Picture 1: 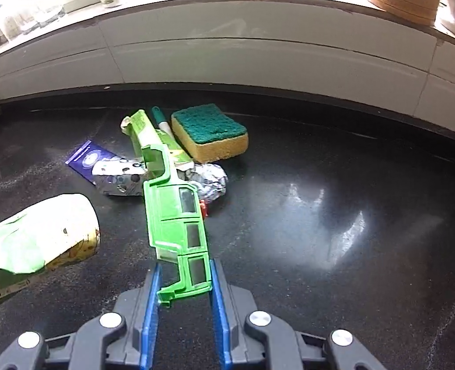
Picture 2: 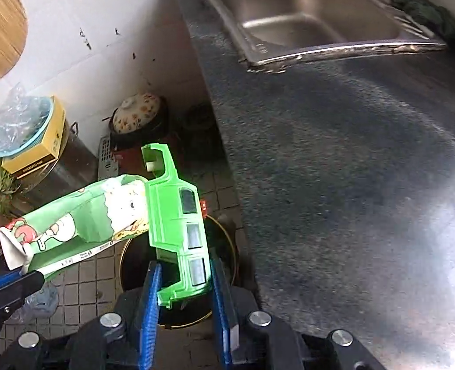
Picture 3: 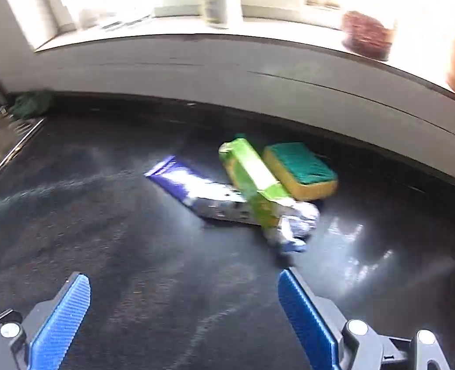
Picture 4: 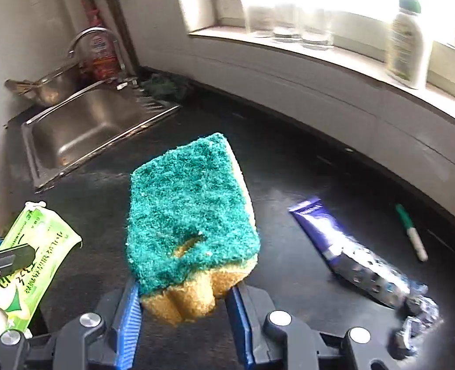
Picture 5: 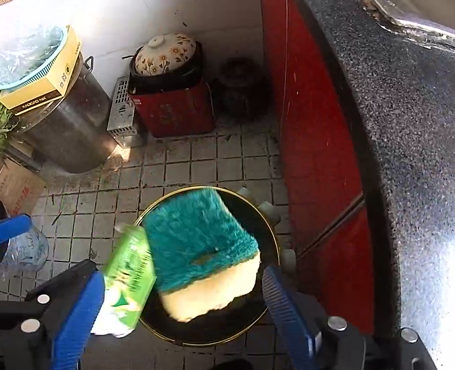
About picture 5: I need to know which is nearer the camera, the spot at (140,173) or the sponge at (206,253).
The sponge at (206,253)
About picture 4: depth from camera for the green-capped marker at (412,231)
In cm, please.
Around 32.4 cm
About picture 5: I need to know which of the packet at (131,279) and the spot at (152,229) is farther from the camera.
The packet at (131,279)
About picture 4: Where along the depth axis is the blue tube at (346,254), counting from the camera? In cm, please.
Around 28.2 cm
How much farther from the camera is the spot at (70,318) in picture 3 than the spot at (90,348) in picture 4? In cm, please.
2.4 cm
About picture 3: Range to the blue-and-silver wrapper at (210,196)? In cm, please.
Around 33.0 cm
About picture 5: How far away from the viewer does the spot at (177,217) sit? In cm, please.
Around 19.4 cm
